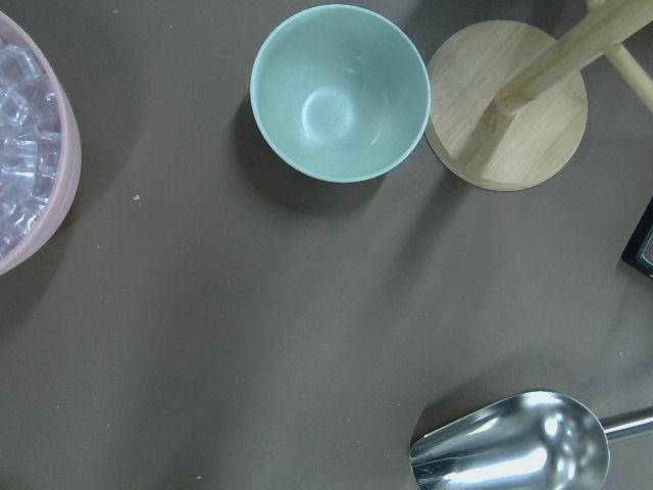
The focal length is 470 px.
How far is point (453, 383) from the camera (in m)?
0.40
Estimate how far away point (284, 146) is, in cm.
35.3
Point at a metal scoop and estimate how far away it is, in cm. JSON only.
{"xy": [536, 439], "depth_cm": 37.8}
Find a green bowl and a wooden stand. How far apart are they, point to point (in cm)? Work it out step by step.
Green bowl: at (341, 91), depth ~ 39.3 cm
Wooden stand: at (506, 125), depth ~ 40.5 cm
Gap in the image plane ~ 14.5 cm
Depth gap = 40.5 - 39.3 = 1.2 cm
Straight-line distance = sqrt(gap in the image plane**2 + depth gap**2) = sqrt(14.5**2 + 1.2**2) = 14.5 cm
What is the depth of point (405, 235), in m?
0.40
